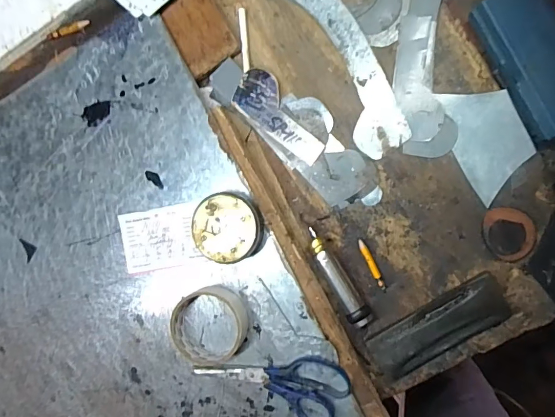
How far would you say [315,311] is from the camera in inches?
17.80

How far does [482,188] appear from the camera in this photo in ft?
1.41

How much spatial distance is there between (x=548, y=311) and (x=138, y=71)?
1.743 feet

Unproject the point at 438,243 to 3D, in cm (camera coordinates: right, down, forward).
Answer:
(17.8, 3.9, 44.6)

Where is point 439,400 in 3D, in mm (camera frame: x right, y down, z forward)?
(275, 326, 689)

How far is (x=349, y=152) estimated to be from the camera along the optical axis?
1.501 feet

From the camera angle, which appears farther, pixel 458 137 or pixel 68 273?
pixel 68 273

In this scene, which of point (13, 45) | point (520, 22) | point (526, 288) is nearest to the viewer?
point (520, 22)

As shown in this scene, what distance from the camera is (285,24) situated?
0.47 metres

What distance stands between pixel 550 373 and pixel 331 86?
4.100 ft

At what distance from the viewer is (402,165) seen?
0.45m

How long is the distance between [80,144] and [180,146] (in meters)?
0.13

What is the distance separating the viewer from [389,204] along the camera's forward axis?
1.492 feet

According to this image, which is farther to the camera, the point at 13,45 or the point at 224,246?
the point at 13,45

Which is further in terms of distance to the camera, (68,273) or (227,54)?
(68,273)

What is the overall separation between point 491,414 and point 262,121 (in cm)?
59.8

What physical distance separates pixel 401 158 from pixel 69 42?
0.42 metres

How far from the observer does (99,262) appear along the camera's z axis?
0.52m

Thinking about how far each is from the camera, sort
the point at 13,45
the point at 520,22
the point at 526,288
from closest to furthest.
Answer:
the point at 520,22, the point at 526,288, the point at 13,45

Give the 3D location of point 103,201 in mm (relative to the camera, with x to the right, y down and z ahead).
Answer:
(-212, -9, 515)

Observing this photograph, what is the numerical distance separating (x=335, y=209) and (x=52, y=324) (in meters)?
0.39

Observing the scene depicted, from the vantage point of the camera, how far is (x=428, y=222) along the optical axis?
44.6cm

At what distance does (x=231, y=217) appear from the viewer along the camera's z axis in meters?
0.45
